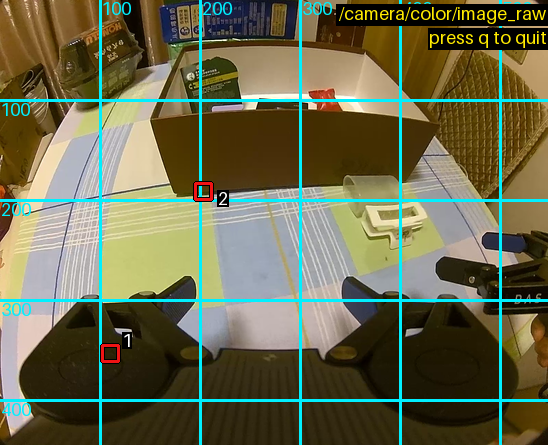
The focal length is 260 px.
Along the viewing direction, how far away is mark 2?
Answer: ~32.1 centimetres
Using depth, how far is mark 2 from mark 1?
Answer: ~28.1 centimetres
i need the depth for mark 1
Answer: ~5.1 centimetres
